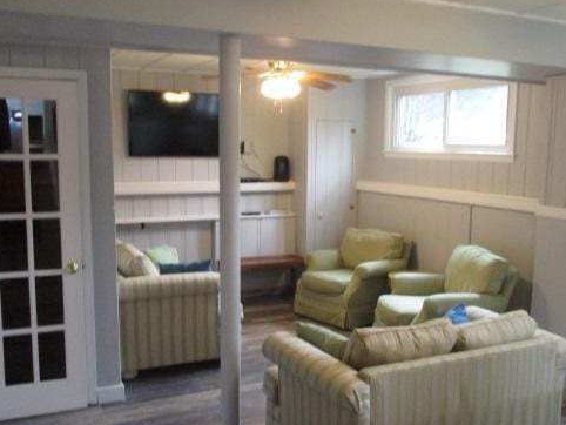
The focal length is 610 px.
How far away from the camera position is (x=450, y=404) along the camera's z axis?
9.00 ft

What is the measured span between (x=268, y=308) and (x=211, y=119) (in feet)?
6.92

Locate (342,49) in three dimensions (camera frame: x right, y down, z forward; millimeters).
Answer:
(311, -850, 3219)

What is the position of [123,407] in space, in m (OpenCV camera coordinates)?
(-1.04, 1.28, 4.01)

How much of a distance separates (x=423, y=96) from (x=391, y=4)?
3.19 meters

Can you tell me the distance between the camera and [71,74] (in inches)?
150

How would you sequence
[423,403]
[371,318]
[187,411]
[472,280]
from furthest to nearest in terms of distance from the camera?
1. [371,318]
2. [472,280]
3. [187,411]
4. [423,403]

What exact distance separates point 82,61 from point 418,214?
357 centimetres

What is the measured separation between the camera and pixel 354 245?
20.9 ft

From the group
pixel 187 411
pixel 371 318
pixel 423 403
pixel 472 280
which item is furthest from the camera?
pixel 371 318

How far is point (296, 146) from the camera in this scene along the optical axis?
6.99m

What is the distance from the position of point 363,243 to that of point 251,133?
1.83m

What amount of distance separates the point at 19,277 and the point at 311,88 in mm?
3880

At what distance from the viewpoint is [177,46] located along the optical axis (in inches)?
130

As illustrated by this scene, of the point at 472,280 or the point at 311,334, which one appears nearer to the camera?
the point at 311,334

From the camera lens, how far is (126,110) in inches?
249

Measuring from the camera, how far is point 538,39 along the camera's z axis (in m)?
3.62

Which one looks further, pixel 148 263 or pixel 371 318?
pixel 371 318

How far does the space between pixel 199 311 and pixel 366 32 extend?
254 cm

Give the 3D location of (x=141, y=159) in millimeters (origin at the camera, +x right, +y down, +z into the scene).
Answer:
(-1469, -553, 6427)

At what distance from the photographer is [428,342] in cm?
277

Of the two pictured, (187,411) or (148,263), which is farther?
(148,263)

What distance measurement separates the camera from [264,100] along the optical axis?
23.1ft
